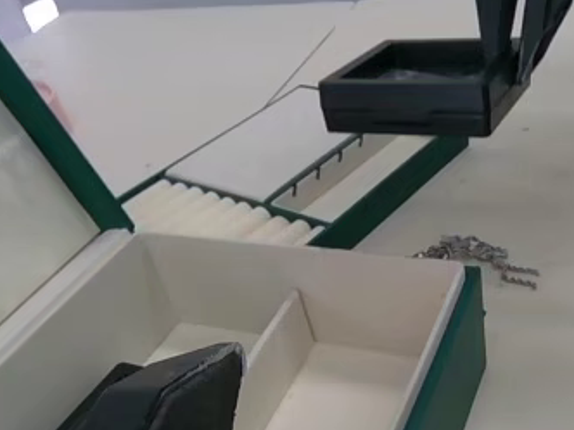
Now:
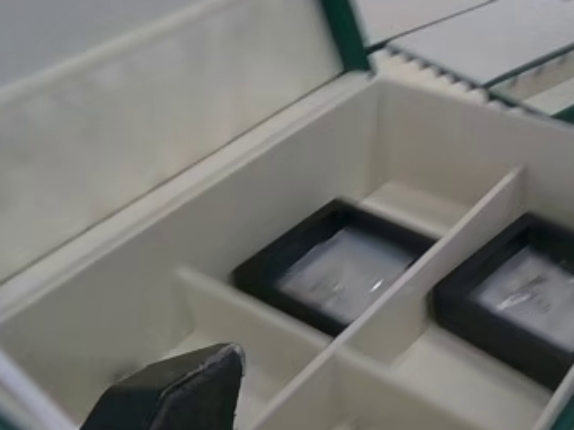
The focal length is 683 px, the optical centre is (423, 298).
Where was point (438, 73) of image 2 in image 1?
[218, 197]
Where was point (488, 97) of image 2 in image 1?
[268, 215]
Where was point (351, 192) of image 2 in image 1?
[137, 350]
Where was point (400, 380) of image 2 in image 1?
out of view
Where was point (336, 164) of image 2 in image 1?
[111, 330]
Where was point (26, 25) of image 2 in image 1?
out of view
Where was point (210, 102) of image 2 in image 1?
out of view
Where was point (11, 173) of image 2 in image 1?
out of view
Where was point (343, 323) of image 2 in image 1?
out of view
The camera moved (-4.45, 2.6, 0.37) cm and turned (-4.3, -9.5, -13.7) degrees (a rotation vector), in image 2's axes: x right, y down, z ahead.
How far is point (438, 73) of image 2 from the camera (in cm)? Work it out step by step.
Same point in image 1: (218, 197)
Lens distortion: small
Corrected for the turn = (218, 197) rotated by (4.3, 9.5, 13.7) degrees = (368, 116)
Parallax in x = 368 − 438 = -70 px
Pixels from centre = 368 − 423 = -55 px
Depth = (focal length × move right − pixels from centre × move ahead) / parallax = (683 × (-4.45) − (-55) × 0.37) / (-70) = (-3039.35 − (-20.35)) / (-70) = -3019 / (-70) = 43.1 cm
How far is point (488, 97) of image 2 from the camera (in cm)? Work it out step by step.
Same point in image 1: (268, 215)
Lens distortion: small
Corrected for the turn = (268, 215) rotated by (4.3, 9.5, 13.7) degrees = (411, 144)
Parallax in x = 411 − 488 = -77 px
Pixels from centre = 411 − 423 = -12 px
Depth = (focal length × move right − pixels from centre × move ahead) / parallax = (683 × (-4.45) − (-12) × 0.37) / (-77) = (-3039.35 − (-4.44)) / (-77) = -3034.91 / (-77) = 39.4 cm
